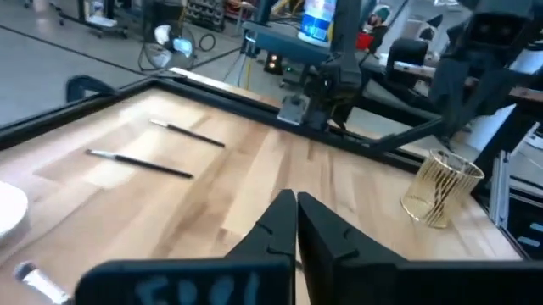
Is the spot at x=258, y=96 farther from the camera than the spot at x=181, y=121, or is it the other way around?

The spot at x=258, y=96

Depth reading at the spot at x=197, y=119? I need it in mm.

520 millimeters

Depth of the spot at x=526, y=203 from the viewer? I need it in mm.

571 millimeters

